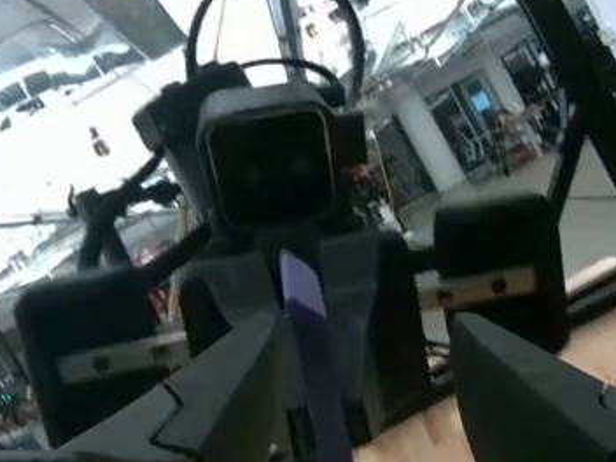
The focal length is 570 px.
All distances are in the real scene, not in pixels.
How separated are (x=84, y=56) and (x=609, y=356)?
3.63 meters

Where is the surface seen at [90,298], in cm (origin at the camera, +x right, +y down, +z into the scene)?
(-7.2, 2.2, 18.6)

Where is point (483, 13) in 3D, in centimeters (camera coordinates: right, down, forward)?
(127.3, -157.6, 409.2)

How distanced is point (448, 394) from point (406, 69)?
12.598 ft

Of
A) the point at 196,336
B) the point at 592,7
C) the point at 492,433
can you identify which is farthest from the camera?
the point at 592,7

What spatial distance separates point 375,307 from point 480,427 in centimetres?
9.1

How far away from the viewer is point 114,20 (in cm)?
345.0

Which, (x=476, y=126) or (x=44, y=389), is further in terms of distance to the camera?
(x=476, y=126)

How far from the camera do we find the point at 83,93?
360.9cm

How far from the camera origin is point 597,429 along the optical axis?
6.2cm

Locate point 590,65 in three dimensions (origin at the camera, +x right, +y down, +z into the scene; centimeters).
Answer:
(33.0, -19.3, 65.7)

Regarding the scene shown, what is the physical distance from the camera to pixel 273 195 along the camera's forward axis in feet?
0.69

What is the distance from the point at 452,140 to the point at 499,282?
13.896 ft

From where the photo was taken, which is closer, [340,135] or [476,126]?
[340,135]

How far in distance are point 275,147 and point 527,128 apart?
172.18 inches

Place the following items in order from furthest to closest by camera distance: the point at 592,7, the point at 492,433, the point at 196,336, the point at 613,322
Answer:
the point at 592,7 → the point at 613,322 → the point at 196,336 → the point at 492,433

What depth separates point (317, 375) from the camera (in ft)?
0.39

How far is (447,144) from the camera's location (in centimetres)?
425.6

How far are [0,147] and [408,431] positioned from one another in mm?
3601

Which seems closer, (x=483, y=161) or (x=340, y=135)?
(x=340, y=135)

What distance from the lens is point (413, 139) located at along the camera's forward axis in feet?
14.00

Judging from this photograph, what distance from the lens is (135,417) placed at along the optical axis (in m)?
0.07

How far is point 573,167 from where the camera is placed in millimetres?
674
